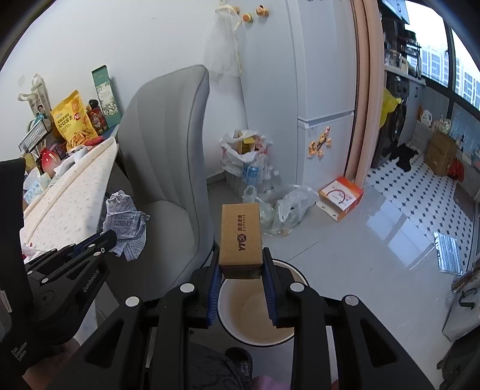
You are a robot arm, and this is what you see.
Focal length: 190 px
**Width of the small brown cardboard box at <240, 260> please. Answer in m.**
about 0.025 m

**Guess how far the white fridge is from the lens. Answer in m.**
about 0.500 m

**How far into the scene is the small brown cardboard box at <240, 260>, counting from the camera? Answer in m.**
about 0.102 m

**Estimate the true distance between the round bin at <242, 312> and the orange box at <340, 196>. Answer in m.**
about 0.849 m

